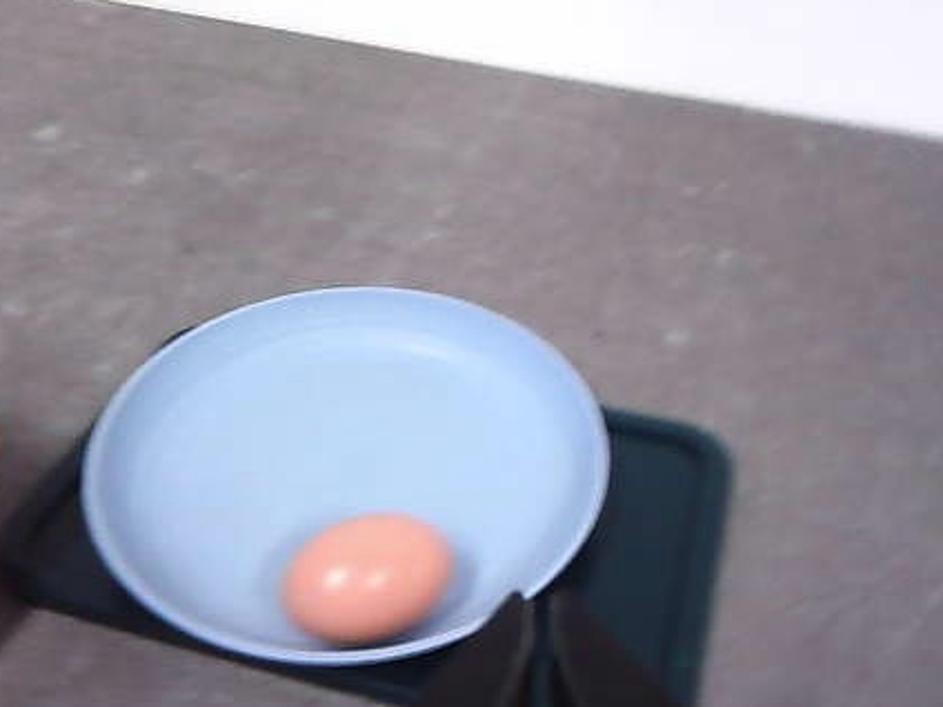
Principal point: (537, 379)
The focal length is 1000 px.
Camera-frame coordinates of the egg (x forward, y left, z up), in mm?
(339, 54, -64)
